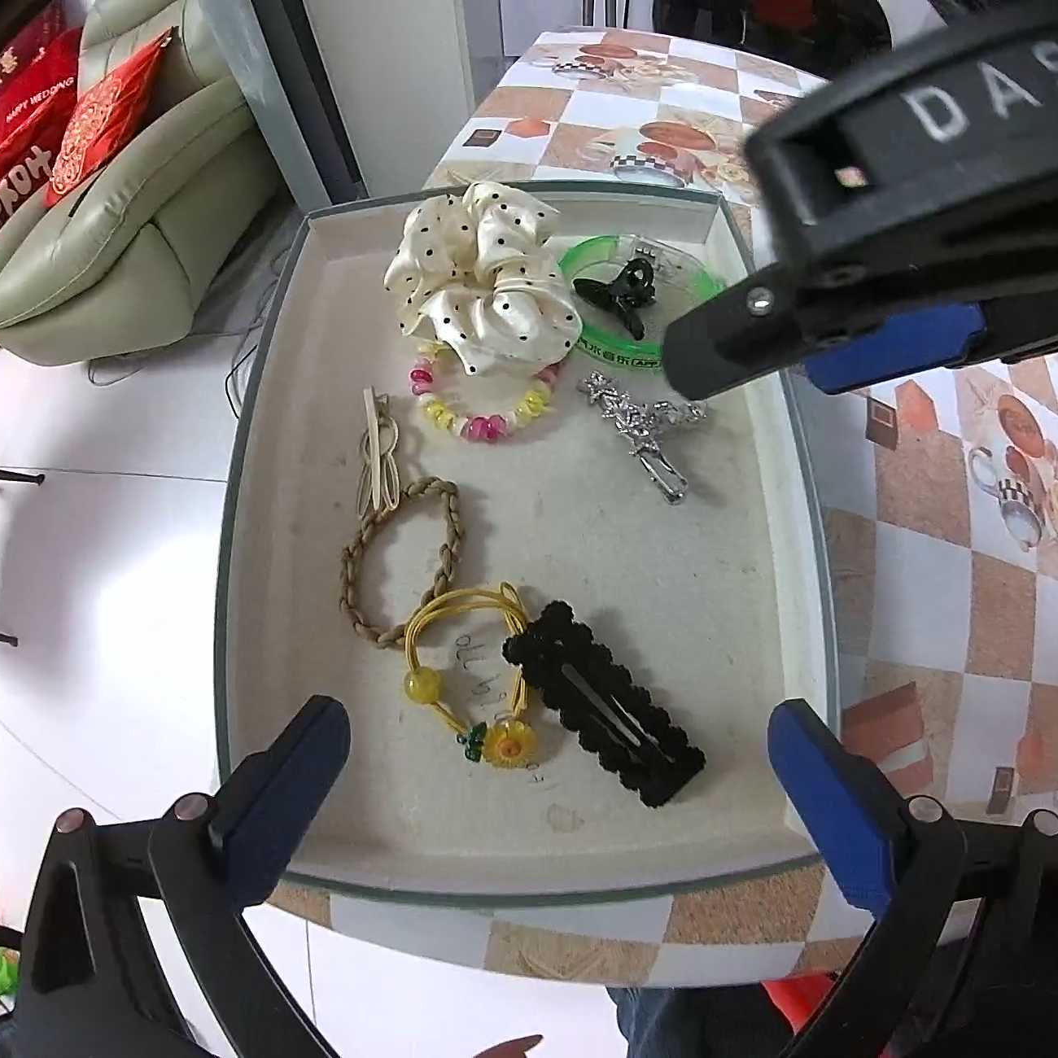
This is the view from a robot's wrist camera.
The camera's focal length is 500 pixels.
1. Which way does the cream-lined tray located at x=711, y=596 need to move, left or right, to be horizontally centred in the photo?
Left
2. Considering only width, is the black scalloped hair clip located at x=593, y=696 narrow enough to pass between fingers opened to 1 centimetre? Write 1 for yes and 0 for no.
0
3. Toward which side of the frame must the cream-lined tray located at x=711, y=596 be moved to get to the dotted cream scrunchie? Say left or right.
Left
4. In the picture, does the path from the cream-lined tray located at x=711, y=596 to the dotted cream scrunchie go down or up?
Up
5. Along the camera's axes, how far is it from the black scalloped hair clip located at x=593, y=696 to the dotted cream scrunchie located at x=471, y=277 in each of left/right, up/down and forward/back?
4.7 centimetres left, 16.1 centimetres up and 0.9 centimetres forward
